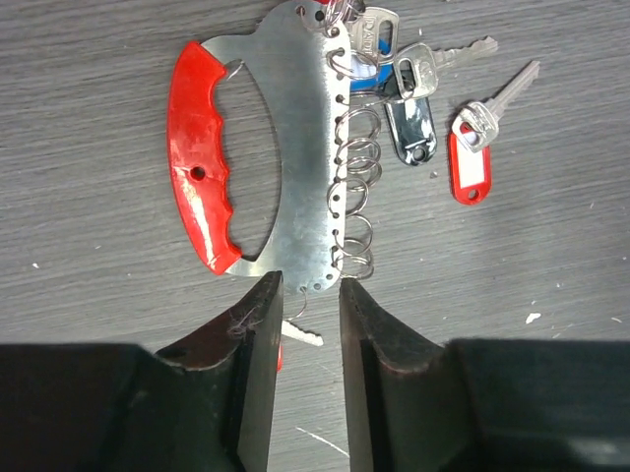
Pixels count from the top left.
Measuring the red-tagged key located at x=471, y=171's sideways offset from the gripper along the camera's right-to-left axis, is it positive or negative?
negative

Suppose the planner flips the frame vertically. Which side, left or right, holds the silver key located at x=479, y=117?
right

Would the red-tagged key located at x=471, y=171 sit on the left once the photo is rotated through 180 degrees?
yes

